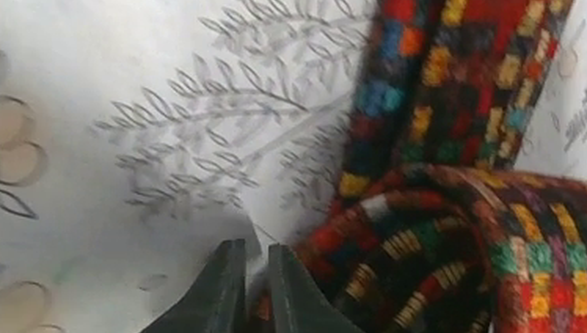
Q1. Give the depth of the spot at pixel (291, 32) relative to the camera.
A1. ~142 mm

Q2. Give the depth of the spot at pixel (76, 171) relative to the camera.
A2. ~122 mm

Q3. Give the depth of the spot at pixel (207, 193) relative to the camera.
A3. ~142 mm

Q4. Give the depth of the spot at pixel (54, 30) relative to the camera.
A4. ~111 mm

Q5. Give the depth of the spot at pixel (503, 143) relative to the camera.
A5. ~184 mm

